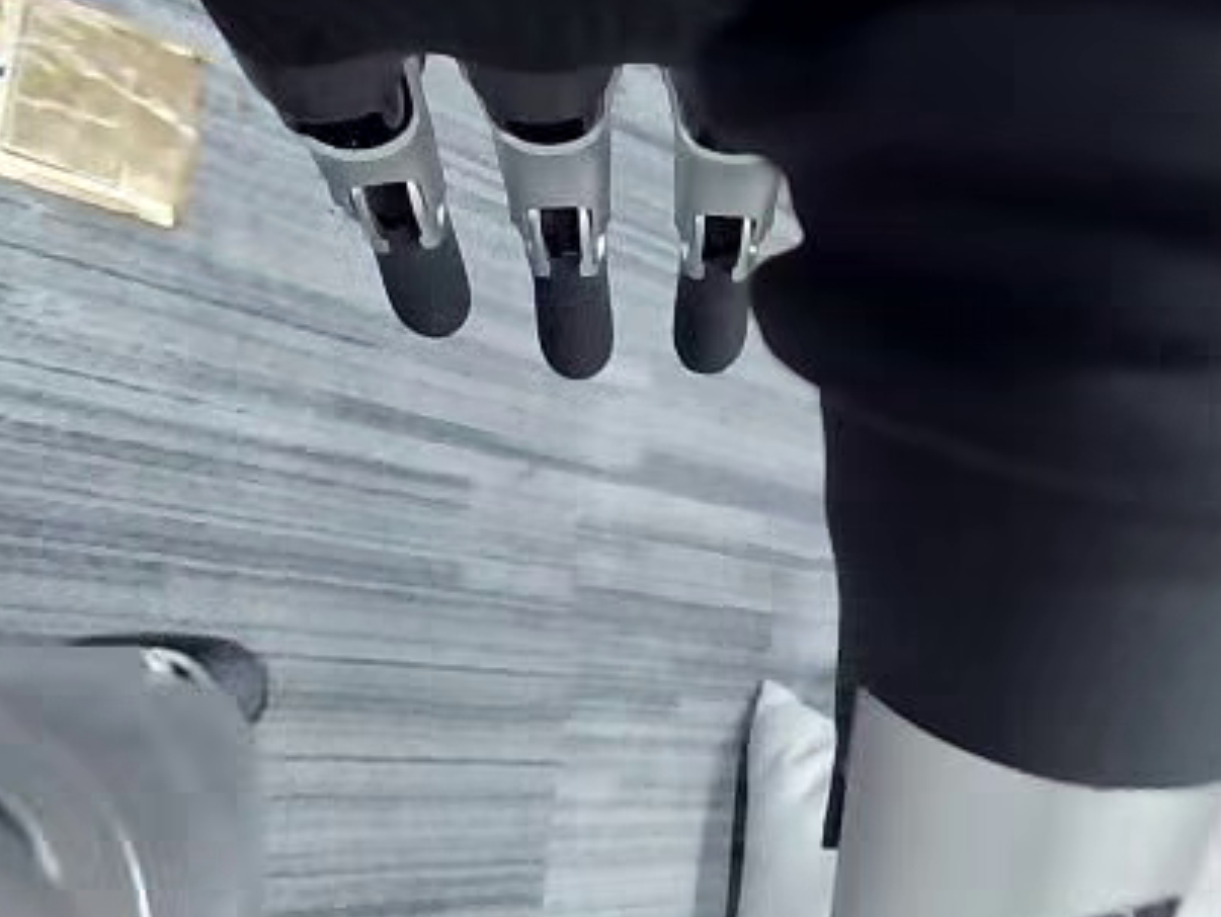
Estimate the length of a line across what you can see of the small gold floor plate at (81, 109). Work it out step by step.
Actual span ~ 10.7 cm
Edges: (54, 192), (113, 16)
Span in pixels = sqrt((113 - 54)**2 + (192 - 16)**2) = 186 px
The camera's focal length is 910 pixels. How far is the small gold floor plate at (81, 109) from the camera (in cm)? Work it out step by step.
Distance from the camera = focal length * actual span / span in pixels = 910 * 10.7 / 186 = 52.3 cm
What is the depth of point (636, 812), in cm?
68.7
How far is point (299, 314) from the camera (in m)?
0.566
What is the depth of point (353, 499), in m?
0.580
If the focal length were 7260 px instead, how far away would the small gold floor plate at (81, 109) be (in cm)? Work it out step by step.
Distance from the camera = focal length * actual span / span in pixels = 7260 * 10.7 / 186 = 417.6 cm
